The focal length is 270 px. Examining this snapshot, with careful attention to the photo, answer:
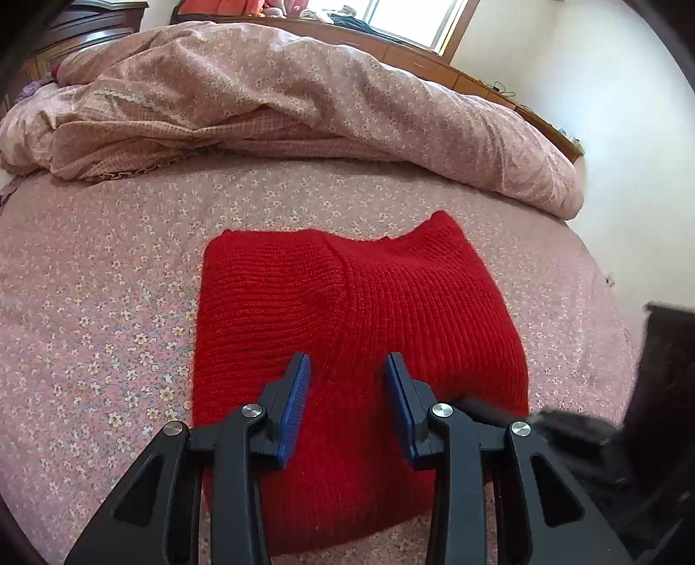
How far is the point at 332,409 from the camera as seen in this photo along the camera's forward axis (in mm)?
117

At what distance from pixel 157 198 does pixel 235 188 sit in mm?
102

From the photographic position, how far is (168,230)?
23.2 cm

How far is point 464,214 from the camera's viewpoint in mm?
406

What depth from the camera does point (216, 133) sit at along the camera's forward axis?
0.270 m

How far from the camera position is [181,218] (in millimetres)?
244

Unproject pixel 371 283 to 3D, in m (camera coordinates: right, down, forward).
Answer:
(0.013, -0.005, 0.152)

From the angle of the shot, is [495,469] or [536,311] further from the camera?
[536,311]

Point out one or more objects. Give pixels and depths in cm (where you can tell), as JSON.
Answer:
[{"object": "flowered bed", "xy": [108, 283]}, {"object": "red sweater", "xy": [357, 331], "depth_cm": 13.4}]

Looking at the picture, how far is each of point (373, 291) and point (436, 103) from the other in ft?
1.205

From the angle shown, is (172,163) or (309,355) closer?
(309,355)

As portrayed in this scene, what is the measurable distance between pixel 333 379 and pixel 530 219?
24.68 inches

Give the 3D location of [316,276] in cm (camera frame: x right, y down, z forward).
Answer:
(-1.8, -0.9, 15.1)

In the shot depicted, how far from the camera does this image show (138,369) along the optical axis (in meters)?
0.147

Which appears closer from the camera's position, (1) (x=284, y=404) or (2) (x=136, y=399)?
(1) (x=284, y=404)

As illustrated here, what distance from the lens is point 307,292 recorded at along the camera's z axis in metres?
0.144

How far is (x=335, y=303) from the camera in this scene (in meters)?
0.140

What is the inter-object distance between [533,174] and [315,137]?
20.31 inches
